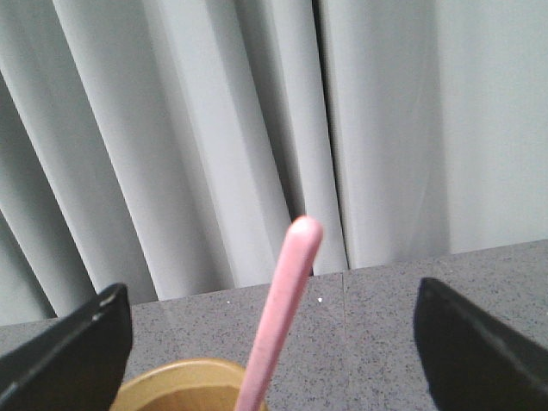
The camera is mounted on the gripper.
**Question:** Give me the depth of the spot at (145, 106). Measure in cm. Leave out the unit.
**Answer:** 47.1

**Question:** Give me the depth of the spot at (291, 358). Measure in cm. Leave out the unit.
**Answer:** 37.6

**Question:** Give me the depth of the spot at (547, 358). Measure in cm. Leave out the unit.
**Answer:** 7.6

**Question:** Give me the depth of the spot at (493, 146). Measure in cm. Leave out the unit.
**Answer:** 44.9

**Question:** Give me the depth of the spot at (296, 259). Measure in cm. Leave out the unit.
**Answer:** 9.7

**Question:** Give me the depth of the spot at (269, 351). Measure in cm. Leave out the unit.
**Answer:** 11.1

